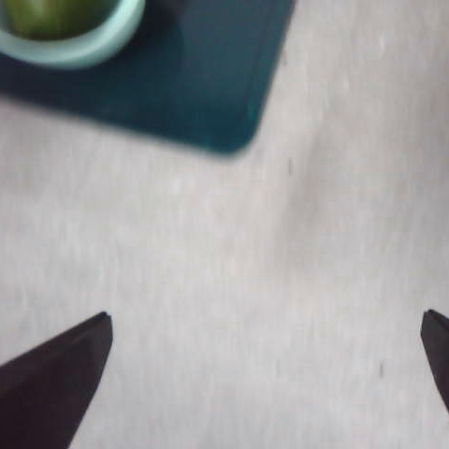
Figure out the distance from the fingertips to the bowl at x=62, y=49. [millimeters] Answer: 238 mm
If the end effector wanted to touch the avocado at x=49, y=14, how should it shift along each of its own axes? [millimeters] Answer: 140 mm left; 99 mm up; 198 mm forward
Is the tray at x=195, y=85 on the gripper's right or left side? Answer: left
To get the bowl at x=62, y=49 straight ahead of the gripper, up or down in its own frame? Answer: up
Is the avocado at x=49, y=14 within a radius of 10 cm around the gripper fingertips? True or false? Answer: false
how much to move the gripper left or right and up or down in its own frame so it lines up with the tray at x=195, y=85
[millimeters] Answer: 54 mm left; 54 mm up
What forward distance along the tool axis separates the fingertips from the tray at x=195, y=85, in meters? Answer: 0.228 m
